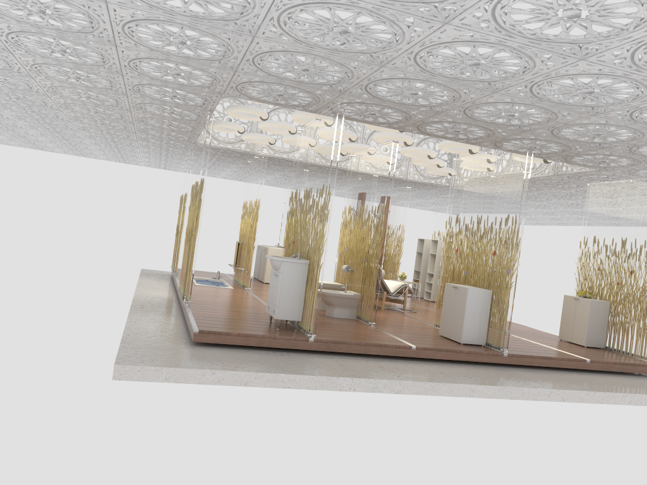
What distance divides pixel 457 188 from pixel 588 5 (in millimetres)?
4848

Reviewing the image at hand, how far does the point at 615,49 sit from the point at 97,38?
4701 millimetres

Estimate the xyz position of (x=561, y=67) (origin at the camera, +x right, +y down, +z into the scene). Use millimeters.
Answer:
(2011, -1482, 4737)

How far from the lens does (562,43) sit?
13.9 feet

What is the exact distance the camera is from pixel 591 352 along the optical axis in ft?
26.1

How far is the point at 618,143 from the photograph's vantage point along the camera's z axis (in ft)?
23.4

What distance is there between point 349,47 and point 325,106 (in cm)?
224

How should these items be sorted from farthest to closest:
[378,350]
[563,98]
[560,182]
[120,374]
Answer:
[560,182] → [378,350] → [563,98] → [120,374]

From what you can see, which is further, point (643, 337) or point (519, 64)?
point (643, 337)

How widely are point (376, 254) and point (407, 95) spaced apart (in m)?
2.44

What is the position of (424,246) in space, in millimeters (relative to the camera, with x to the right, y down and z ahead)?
(2496, 102, 13879)

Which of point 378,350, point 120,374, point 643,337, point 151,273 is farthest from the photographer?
point 151,273

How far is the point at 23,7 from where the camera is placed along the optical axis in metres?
4.98

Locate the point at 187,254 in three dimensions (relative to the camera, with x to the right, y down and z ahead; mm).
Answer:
(-1915, 165, 7918)

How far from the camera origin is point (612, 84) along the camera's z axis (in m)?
5.00

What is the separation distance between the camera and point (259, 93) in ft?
22.7

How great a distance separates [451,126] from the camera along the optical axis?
744 centimetres

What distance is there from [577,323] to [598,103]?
4.20 metres

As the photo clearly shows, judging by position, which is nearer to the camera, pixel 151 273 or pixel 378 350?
pixel 378 350

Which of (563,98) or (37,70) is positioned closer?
(563,98)

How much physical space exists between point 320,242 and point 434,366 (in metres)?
1.91

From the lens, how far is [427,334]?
7660 mm

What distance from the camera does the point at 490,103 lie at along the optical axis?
6067 millimetres
